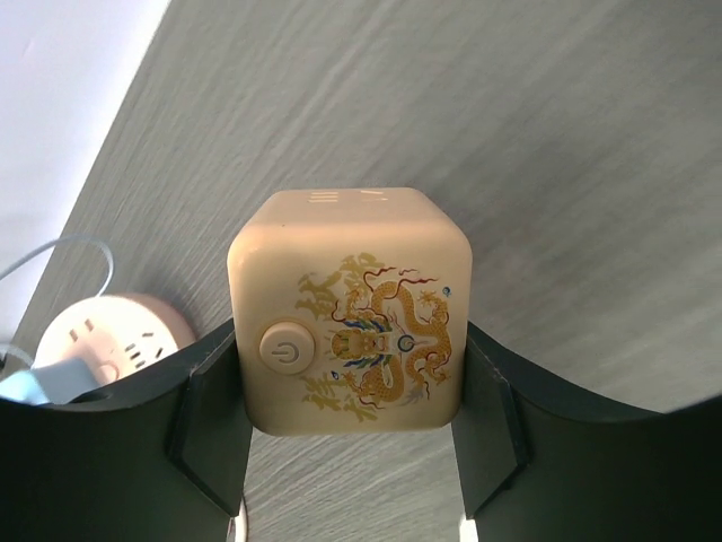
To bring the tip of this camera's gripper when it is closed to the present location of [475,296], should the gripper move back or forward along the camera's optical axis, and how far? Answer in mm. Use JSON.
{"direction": "forward", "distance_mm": 36}

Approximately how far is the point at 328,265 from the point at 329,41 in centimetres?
16.8

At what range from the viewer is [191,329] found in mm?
290

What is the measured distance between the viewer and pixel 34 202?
1.297ft

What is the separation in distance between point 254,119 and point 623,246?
20.2 cm

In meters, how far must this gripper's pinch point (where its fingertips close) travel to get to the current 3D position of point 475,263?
0.065

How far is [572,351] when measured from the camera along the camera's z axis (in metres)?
0.165

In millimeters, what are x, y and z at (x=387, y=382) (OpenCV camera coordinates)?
(6, 27, 106)

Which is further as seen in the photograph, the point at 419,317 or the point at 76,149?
the point at 76,149

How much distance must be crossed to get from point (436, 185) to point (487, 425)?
119 mm

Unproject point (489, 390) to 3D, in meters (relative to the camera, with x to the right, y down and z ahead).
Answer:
(0.028, 0.026, 0.096)

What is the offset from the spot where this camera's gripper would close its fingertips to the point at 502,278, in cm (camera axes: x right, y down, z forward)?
(5.9, -1.5, 2.9)

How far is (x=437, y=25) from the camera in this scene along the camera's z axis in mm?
187

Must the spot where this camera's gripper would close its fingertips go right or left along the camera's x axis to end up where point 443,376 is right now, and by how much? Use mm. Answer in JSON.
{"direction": "right", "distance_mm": 22}

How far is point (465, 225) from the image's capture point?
0.186 meters

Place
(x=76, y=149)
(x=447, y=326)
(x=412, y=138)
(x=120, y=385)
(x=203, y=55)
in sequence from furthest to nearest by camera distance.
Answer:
(x=76, y=149) > (x=203, y=55) > (x=412, y=138) > (x=447, y=326) > (x=120, y=385)

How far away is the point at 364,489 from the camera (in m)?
0.228

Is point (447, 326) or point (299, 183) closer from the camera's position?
point (447, 326)

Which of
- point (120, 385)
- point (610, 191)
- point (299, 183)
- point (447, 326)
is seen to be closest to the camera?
point (120, 385)

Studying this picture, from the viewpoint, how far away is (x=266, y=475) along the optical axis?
0.273 m

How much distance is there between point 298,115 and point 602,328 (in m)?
0.178

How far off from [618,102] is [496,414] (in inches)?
4.82

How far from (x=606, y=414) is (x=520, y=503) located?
2.5 centimetres

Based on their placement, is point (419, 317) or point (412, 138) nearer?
point (419, 317)

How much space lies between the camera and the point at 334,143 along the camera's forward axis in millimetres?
223

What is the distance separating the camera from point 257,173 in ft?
0.847

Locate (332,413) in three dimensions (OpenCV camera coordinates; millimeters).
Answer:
(-7, 35, 107)
